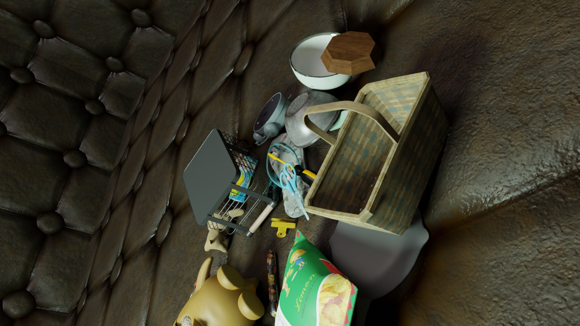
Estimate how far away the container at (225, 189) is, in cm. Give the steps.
Edge pixels: (189, 162), (267, 216)
True size parallel to the image plane ≈ 23.2 cm
Size in the image = √((267 - 189)² + (216 - 162)²) = 95 px
Focal length ≈ 420 px
Depth = focal length · true size / size in the image = 420 · 23.2 / 95 = 102.6 cm
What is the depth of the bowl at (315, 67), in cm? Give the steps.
Edge pixels: (311, 35), (326, 90)
True size parallel to the image plane ≈ 12.8 cm
Size in the image = √((326 - 311)² + (90 - 35)²) = 57 px
Depth = focal length · true size / size in the image = 420 · 12.8 / 57 = 94.3 cm
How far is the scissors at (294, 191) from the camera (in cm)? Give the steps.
Edge pixels: (282, 163), (298, 217)
True size parallel to the image plane ≈ 11.7 cm
Size in the image = √((298 - 282)² + (217 - 163)²) = 56 px
Depth = focal length · true size / size in the image = 420 · 11.7 / 56 = 87.8 cm
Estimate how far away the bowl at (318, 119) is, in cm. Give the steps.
Edge pixels: (289, 139), (333, 95)
True size parallel to the image plane ≈ 13.8 cm
Size in the image = √((333 - 289)² + (139 - 95)²) = 62 px
Depth = focal length · true size / size in the image = 420 · 13.8 / 62 = 93.5 cm
